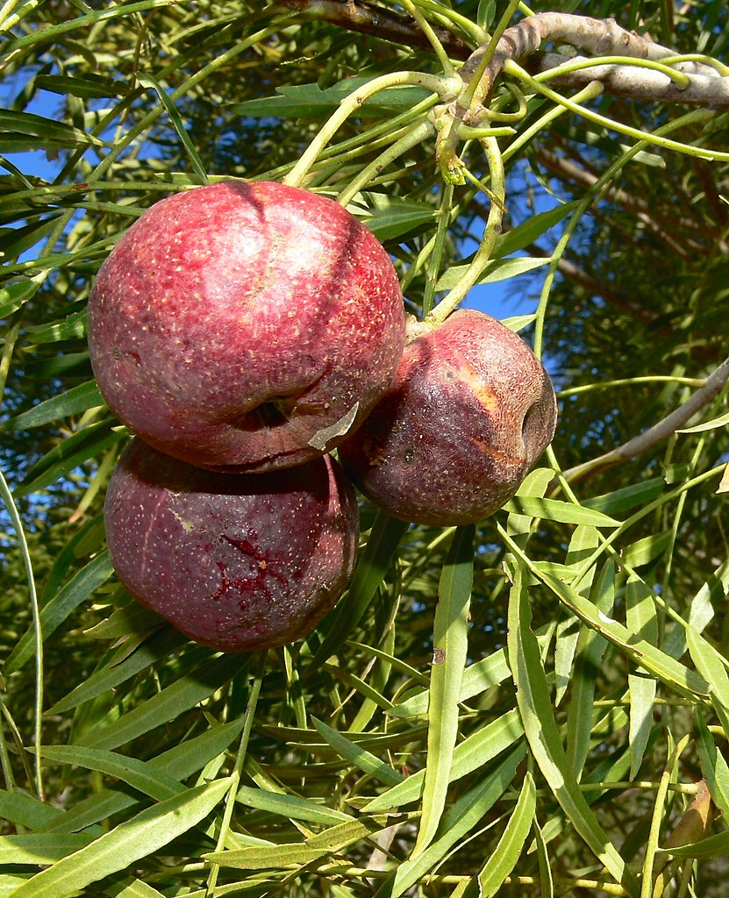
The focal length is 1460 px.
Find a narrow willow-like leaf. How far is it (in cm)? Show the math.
Location: (446, 678)
Opposite edges: (416, 856), (464, 527)
Size in the image = sqrt((464 - 416)**2 + (856 - 527)**2) = 332 px
True size ~ 4.4 cm
Depth = focal length * true size / size in the image = 1460 * 4.4 / 332 = 19.3 cm
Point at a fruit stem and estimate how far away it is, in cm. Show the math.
Location: (485, 239)
Opposite edges: (442, 323), (496, 139)
Size in the image = sqrt((496 - 442)**2 + (323 - 139)**2) = 192 px
True size ~ 2.5 cm
Depth = focal length * true size / size in the image = 1460 * 2.5 / 192 = 19.0 cm
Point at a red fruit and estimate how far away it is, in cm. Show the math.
Location: (245, 324)
Opposite edges: (89, 345), (401, 305)
Size in the image = sqrt((401 - 89)**2 + (345 - 305)**2) = 315 px
True size ~ 3.6 cm
Depth = focal length * true size / size in the image = 1460 * 3.6 / 315 = 16.7 cm
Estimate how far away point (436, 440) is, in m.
0.187
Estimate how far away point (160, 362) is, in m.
0.162
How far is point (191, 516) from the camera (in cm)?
18.8
